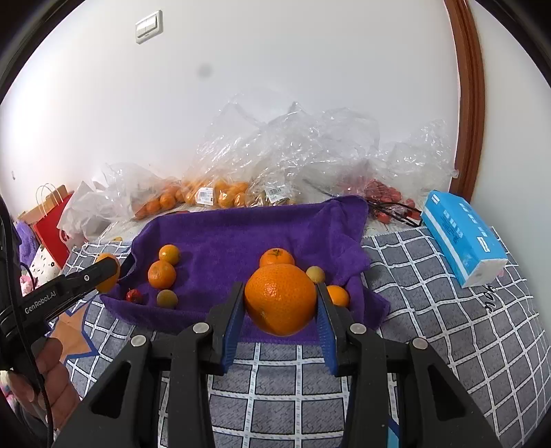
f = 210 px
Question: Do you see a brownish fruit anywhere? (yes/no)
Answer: Yes.

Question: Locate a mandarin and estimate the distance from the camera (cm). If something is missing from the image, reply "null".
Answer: (276,256), 24 centimetres

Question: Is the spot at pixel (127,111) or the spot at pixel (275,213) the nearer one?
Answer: The spot at pixel (275,213).

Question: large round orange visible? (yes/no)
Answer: Yes.

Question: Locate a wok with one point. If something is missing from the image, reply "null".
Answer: null

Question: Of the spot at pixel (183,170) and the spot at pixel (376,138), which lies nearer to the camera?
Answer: The spot at pixel (376,138).

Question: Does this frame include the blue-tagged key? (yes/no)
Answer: No.

